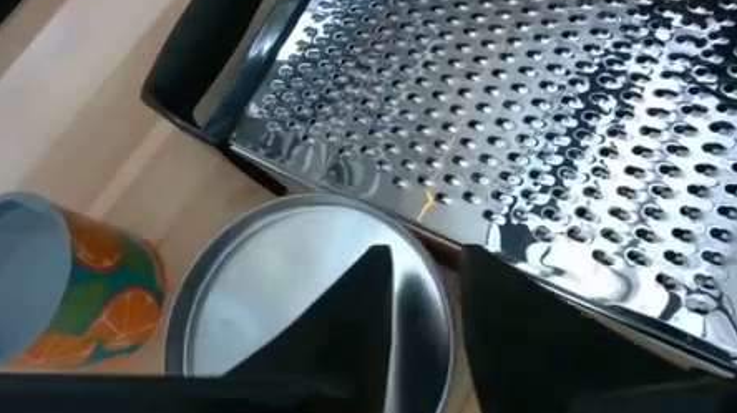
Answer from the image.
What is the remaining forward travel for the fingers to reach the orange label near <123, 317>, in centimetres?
approx. 8.2 centimetres
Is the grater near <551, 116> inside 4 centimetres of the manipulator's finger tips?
nope
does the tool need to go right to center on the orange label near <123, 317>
nope
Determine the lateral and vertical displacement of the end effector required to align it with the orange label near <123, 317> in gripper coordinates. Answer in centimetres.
left: 10.9 centimetres; down: 7.1 centimetres
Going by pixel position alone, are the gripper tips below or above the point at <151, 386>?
above
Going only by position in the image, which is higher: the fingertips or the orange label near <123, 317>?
the fingertips
